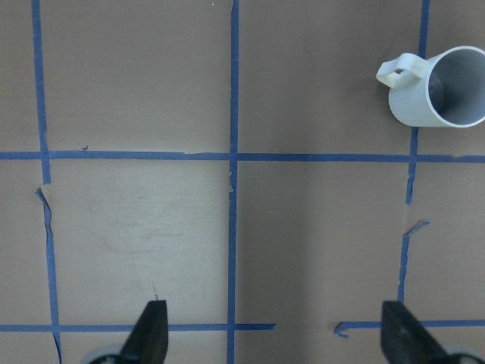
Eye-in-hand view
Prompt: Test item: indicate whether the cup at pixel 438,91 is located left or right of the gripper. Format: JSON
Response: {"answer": "right"}

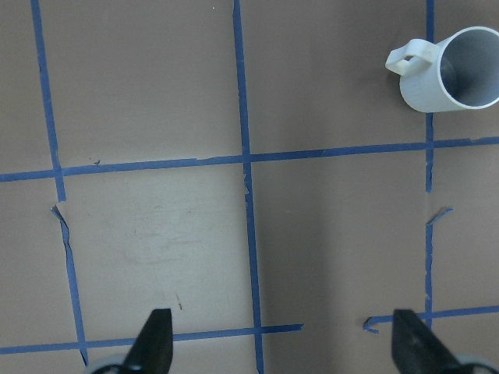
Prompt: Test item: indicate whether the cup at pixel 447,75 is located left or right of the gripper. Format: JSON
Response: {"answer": "right"}

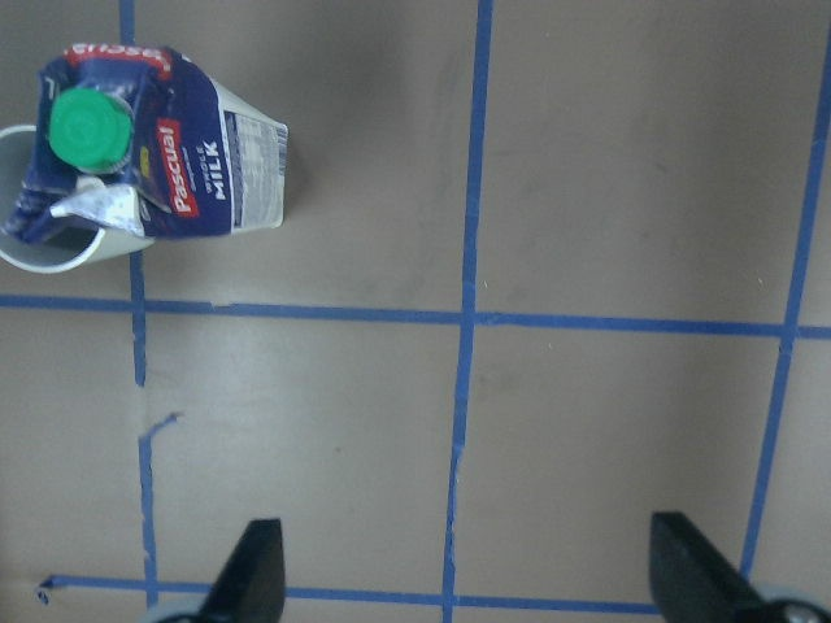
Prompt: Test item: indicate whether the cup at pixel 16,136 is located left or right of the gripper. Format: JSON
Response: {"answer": "left"}

